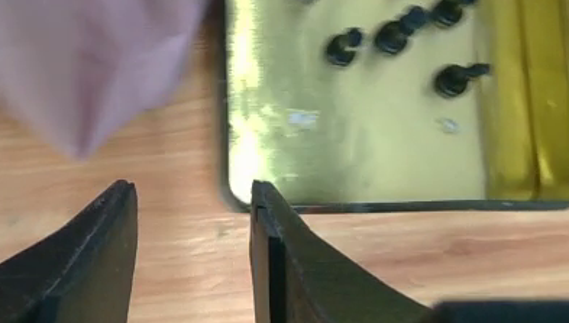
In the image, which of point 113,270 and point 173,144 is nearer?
point 113,270

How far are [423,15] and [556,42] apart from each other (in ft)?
0.21

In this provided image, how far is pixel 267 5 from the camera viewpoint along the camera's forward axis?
1.079 feet

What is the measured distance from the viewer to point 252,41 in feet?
1.07

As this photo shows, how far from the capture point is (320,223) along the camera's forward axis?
0.33 metres

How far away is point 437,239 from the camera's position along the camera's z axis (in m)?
0.34

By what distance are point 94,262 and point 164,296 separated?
222mm

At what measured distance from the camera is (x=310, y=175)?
32.3 cm

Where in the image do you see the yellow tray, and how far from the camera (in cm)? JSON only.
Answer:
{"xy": [290, 135], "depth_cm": 32.4}

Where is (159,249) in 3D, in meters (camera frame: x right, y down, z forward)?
(-0.063, 0.044, 0.310)

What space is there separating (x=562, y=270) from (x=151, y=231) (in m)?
0.21

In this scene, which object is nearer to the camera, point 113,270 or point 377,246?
point 113,270

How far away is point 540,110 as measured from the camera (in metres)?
0.34

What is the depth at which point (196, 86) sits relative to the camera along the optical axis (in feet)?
1.05

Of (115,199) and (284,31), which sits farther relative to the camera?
(284,31)

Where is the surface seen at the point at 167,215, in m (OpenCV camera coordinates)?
(-0.060, 0.027, 0.312)

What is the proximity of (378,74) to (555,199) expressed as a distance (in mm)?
103

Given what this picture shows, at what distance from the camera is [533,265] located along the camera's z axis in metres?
0.34
